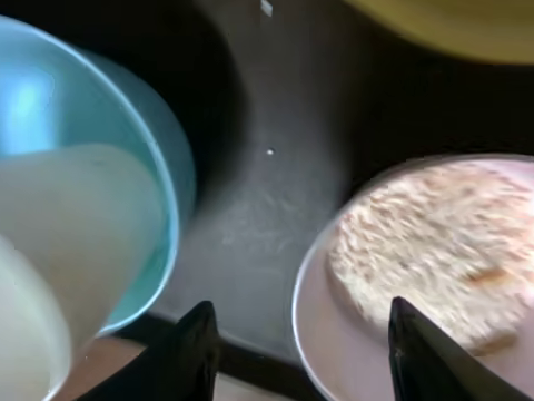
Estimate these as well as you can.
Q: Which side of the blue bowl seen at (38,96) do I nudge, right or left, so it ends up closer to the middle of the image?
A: left
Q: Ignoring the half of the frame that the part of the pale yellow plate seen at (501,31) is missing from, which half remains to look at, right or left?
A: right
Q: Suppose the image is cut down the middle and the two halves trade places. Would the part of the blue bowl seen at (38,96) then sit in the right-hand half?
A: yes
